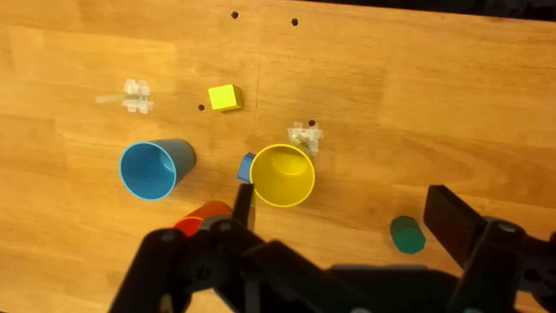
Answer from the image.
### Depth estimate for the yellow block at 224,98, please. Roughly is fine. Reply in plain English.
That's 419 millimeters.

### State how much farther from the camera the tabletop at 456,87 is than the spot at 457,258. Roughly is fine. Reply in plain English.
262 millimeters farther.

### Now determine: the spot at 543,281 or the spot at 319,239, which is farther from the camera? Reply in plain English.
The spot at 319,239 is the farther one.

### Depth to the spot at 377,143, please. Roughly is fine. Reply in plain English.
428 millimeters, roughly.

### I want to know how far the spot at 354,217 is from the camera. Roughly is fine. Reply in plain English.
I'd say 459 millimeters.

### Give me the depth of the spot at 474,115. Roughly is fine. Reply in plain English.
Maybe 399 millimeters.

### Give an estimate of the distance between the tabletop at 456,87 and the yellow block at 224,98. Roughly is fine. Reply in plain English.
That's roughly 293 millimeters.

### What distance separates the spot at 502,172 from the camera? Roughly is fine. Reply in plain English.
Approximately 410 millimeters.

